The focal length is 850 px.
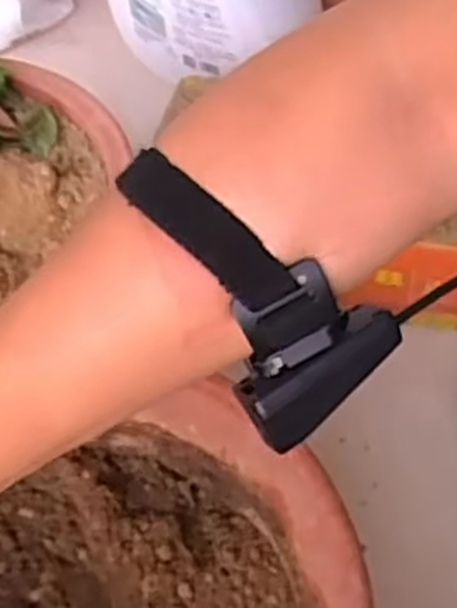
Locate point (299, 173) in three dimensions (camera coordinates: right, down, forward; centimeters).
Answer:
(2.5, -4.7, 30.1)

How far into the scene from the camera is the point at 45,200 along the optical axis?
57.0cm

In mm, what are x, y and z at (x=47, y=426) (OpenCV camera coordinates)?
(-61, 40, 309)

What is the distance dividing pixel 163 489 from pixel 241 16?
41.8 centimetres

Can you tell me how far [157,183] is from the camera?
0.311m

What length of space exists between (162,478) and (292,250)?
24.8cm

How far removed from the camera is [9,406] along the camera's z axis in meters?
0.302

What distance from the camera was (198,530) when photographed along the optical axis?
20.07 inches

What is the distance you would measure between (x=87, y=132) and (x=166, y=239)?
0.307 m

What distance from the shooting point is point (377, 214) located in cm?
31.0

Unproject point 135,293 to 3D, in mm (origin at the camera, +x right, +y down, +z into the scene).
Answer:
(-32, -5, 303)

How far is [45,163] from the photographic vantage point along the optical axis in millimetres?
567

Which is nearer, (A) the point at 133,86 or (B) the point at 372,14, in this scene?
(B) the point at 372,14

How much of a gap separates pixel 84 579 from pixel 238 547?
0.095 m

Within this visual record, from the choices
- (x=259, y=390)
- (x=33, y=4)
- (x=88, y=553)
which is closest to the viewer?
(x=259, y=390)

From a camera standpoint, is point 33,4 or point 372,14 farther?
point 33,4

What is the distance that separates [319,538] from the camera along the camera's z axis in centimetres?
42.4

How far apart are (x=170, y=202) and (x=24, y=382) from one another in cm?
7.7

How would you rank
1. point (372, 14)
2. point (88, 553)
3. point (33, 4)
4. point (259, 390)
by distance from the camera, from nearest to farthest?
point (372, 14) < point (259, 390) < point (88, 553) < point (33, 4)

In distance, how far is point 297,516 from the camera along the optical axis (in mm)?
434

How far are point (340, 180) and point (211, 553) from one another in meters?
0.266

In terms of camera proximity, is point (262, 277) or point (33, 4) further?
point (33, 4)

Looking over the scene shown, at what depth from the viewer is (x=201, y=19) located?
736 millimetres
